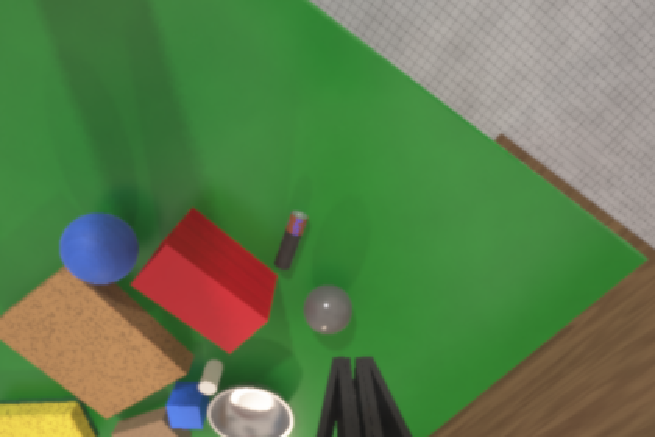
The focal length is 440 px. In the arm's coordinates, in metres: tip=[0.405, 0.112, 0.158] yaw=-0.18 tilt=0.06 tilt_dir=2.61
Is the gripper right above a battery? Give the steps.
Battery: at (290, 239)
Where the gripper would land: (339, 124)
Offset right in the image ≈ -0.037 m
Offset up in the image ≈ -0.087 m
Image right, in the arm's axes = (cos(yaw), sin(yaw)) = (cos(-0.18), sin(-0.18)) = (0.984, -0.179)
Image up, in the arm's axes = (-sin(yaw), cos(yaw)) = (0.179, 0.984)
Move = offset right × image right + offset up × image up = -0.037 × (0.984, -0.179) + (-0.087) × (0.179, 0.984) = (-0.052, -0.079) m
Goal = tip + move = (0.405, 0.112) + (-0.052, -0.079) = (0.353, 0.033) m
Length of the move = √((-0.052)² + (-0.079)²) = 0.095 m
Lined up (within 0.02 m)? 0.095 ≥ 0.02, so no
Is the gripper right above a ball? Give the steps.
Ball: at (328, 309)
Where the gripper would land: (339, 124)
Offset right in the image ≈ -0.006 m
Offset up in the image ≈ -0.138 m
Image right, in the arm's axes = (cos(yaw), sin(yaw)) = (cos(-0.18), sin(-0.18)) = (0.984, -0.179)
Image up, in the arm's axes = (-sin(yaw), cos(yaw)) = (0.179, 0.984)
Move = offset right × image right + offset up × image up = -0.006 × (0.984, -0.179) + (-0.138) × (0.179, 0.984) = (-0.031, -0.135) m
Goal = tip + move = (0.405, 0.112) + (-0.031, -0.135) = (0.374, -0.023) m
Length of the move = √((-0.031)² + (-0.135)²) = 0.139 m
Lined up (within 0.02 m)? 0.139 ≥ 0.02, so no
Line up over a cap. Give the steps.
Cap: at (211, 376)
Where the gripper would land: (339, 124)
Offset right in the image ≈ -0.118 m
Offset up in the image ≈ -0.232 m
Image right, in the arm's axes = (cos(yaw), sin(yaw)) = (cos(-0.18), sin(-0.18)) = (0.984, -0.179)
Image up, in the arm's axes = (-sin(yaw), cos(yaw)) = (0.179, 0.984)
Move = offset right × image right + offset up × image up = -0.118 × (0.984, -0.179) + (-0.232) × (0.179, 0.984) = (-0.158, -0.207) m
Goal = tip + move = (0.405, 0.112) + (-0.158, -0.207) = (0.247, -0.095) m
Length of the move = √((-0.158)² + (-0.207)²) = 0.260 m
Lined up before moving (within 0.02 m)? 0.260 ≥ 0.02, so no
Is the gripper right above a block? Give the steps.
Block: at (209, 281)
Where the gripper would land: (339, 124)
Offset right in the image ≈ -0.092 m
Offset up in the image ≈ -0.096 m
Image right, in the arm's axes = (cos(yaw), sin(yaw)) = (cos(-0.18), sin(-0.18)) = (0.984, -0.179)
Image up, in the arm's axes = (-sin(yaw), cos(yaw)) = (0.179, 0.984)
Move = offset right × image right + offset up × image up = -0.092 × (0.984, -0.179) + (-0.096) × (0.179, 0.984) = (-0.108, -0.078) m
Goal = tip + move = (0.405, 0.112) + (-0.108, -0.078) = (0.297, 0.034) m
Length of the move = √((-0.108)² + (-0.078)²) = 0.133 m
Lined up (within 0.02 m)? 0.133 ≥ 0.02, so no
